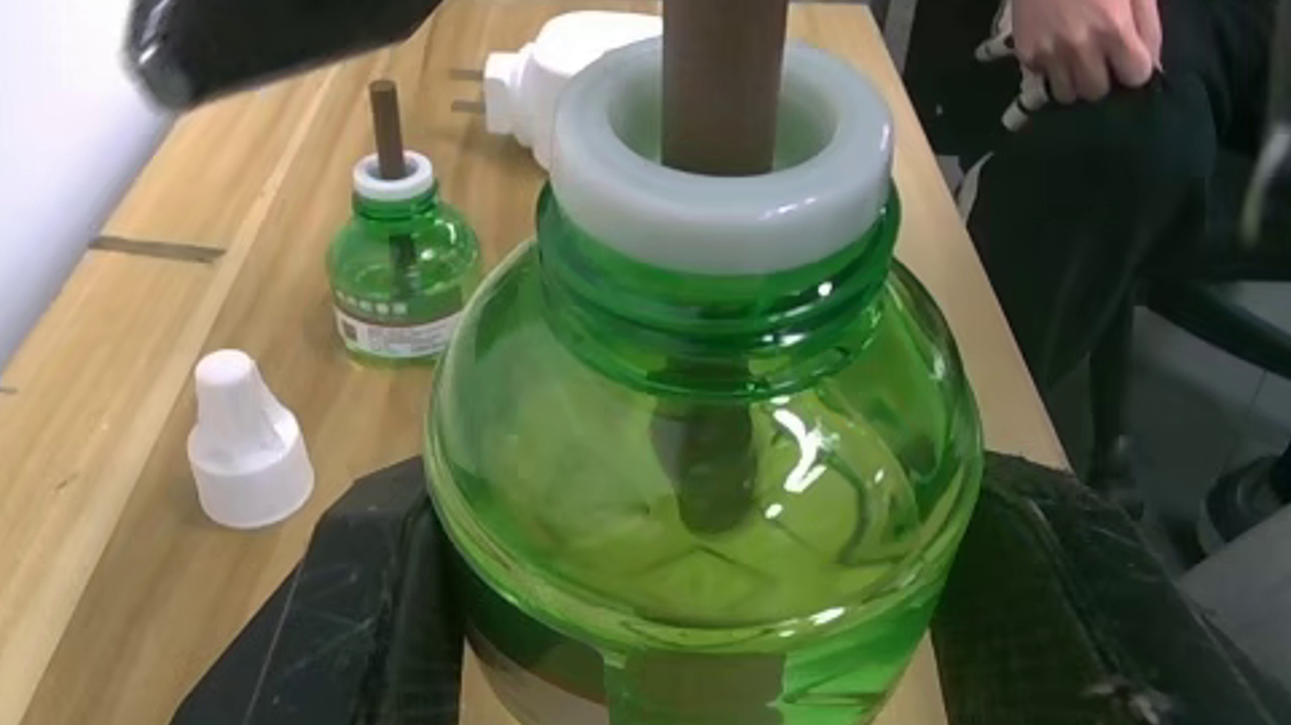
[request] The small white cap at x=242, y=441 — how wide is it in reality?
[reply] ~2.6 cm
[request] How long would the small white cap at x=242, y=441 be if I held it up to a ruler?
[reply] ~4.4 cm
